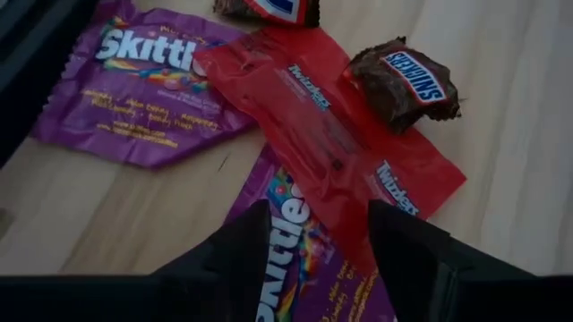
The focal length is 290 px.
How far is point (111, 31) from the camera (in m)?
0.119
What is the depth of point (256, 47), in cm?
12.7
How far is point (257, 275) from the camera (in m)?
0.085
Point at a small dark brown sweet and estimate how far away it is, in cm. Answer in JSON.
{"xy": [405, 83], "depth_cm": 11.6}
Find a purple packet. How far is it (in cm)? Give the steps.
Location: (136, 110)
Edges: (65, 66), (234, 108)
Size in pixels = sqrt((234 - 65)^2 + (108 - 66)^2) = 174 px
Actual size ≈ 7.0 cm
Depth = focal length * actual size / size in pixels = 290 * 7.0 / 174 = 11.7 cm
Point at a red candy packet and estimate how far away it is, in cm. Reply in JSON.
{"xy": [353, 165], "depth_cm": 11.7}
